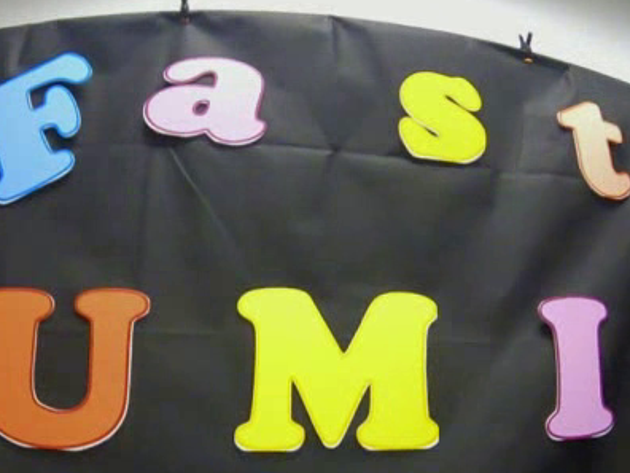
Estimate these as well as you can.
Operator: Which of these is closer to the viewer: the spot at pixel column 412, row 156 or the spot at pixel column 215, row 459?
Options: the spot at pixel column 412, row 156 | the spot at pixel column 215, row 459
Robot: the spot at pixel column 215, row 459
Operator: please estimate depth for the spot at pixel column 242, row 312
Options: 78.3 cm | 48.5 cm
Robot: 78.3 cm
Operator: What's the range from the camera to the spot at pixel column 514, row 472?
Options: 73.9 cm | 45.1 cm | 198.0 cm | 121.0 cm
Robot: 73.9 cm
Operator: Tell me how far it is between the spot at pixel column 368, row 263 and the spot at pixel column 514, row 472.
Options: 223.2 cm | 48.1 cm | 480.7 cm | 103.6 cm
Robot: 48.1 cm
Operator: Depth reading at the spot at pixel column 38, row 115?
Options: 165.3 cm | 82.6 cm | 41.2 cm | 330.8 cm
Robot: 82.6 cm
